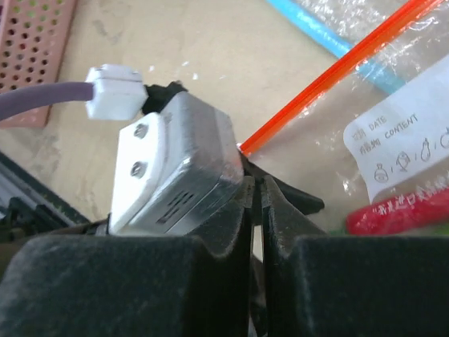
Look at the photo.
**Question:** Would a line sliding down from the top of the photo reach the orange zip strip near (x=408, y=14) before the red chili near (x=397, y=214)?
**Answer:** yes

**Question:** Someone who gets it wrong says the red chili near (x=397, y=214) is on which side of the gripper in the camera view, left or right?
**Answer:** left

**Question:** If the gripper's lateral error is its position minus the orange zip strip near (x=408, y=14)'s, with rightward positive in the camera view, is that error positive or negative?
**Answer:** negative

